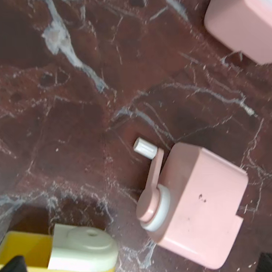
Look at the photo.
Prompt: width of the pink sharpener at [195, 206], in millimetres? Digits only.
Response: 82

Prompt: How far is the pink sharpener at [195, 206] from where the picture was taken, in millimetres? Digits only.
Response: 185

